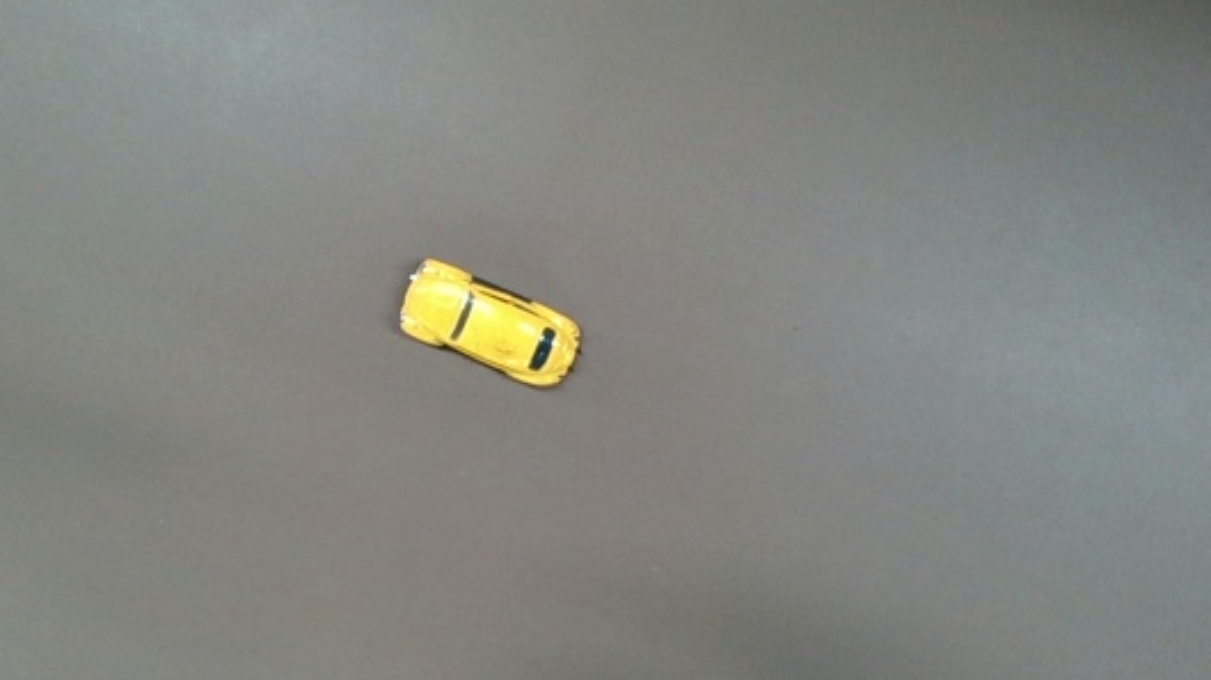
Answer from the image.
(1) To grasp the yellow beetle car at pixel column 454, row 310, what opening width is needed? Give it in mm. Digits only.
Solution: 44
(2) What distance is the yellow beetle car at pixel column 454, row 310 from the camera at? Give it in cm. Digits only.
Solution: 50.9
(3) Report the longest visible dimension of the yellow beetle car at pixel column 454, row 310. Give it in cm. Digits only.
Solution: 10.4
